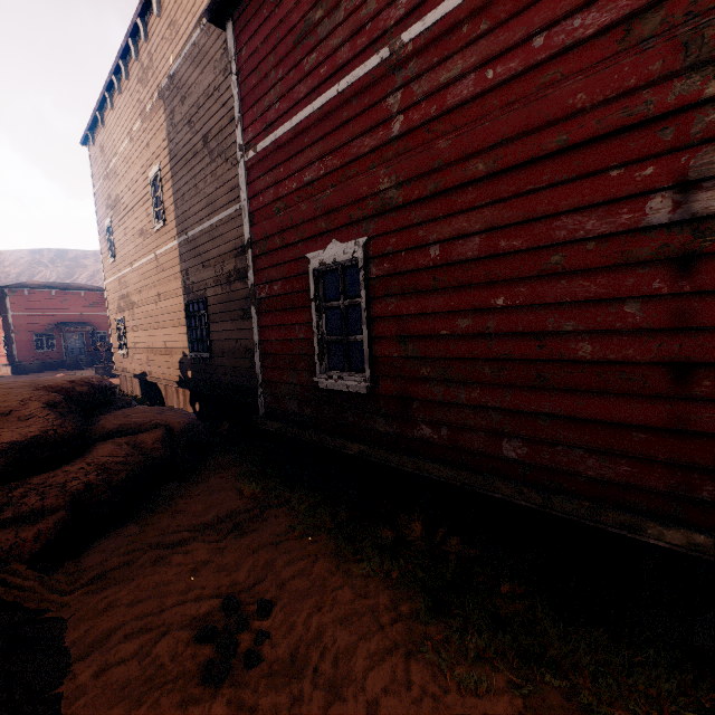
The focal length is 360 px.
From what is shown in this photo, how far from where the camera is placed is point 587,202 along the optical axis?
2453 millimetres

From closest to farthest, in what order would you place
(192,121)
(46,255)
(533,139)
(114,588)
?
(533,139) → (114,588) → (192,121) → (46,255)

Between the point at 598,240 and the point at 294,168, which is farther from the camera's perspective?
the point at 294,168

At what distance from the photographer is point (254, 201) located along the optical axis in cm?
536

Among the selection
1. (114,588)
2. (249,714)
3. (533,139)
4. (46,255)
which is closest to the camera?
(249,714)

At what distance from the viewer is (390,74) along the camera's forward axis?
11.4ft

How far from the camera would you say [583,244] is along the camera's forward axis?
2.51 metres

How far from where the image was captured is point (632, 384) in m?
2.38

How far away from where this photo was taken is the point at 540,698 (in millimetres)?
2260

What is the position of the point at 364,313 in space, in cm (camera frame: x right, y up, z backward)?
(8, 49, -396)

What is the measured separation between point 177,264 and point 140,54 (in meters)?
6.30

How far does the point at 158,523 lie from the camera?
4.68 m

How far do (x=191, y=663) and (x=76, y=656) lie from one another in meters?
0.91

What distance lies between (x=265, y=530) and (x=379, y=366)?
2.47m

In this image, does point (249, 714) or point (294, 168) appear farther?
point (294, 168)

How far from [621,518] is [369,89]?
4.36 m

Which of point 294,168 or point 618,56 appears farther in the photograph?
point 294,168

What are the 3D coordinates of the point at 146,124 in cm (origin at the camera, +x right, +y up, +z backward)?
(-622, 688, -1056)

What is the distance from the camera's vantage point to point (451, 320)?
10.7ft

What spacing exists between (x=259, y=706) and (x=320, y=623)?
0.70m

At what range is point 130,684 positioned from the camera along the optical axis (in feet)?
8.28

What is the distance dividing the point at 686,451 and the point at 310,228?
4.15 meters

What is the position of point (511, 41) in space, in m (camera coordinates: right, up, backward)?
(1.15, 2.37, -2.68)
